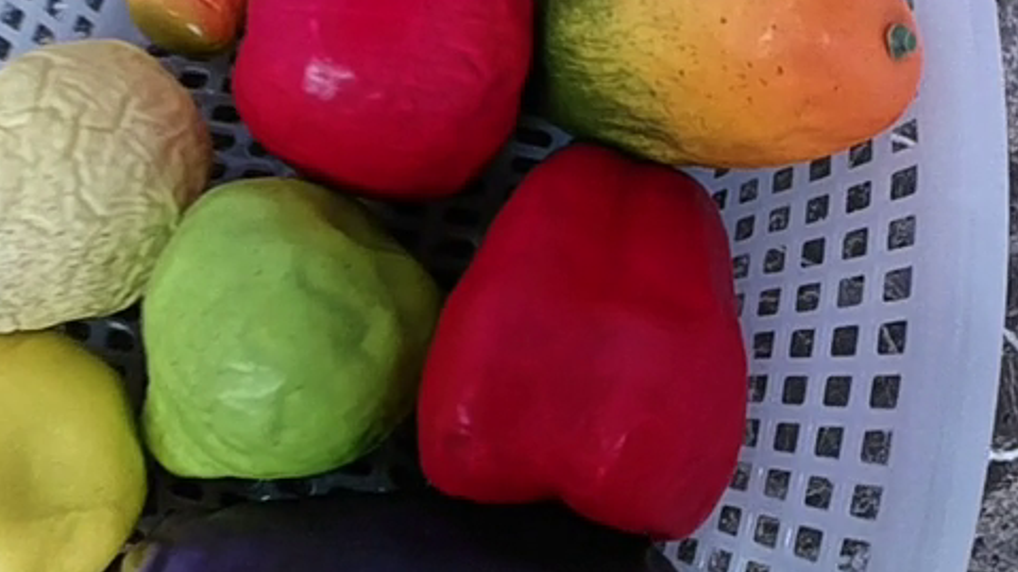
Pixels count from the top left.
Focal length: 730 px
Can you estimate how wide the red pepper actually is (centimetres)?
I'd put it at 6.3 centimetres.
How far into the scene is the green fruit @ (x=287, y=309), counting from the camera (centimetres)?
14.0 centimetres or so.
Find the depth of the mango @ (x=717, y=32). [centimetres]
Maybe 11.8 centimetres.
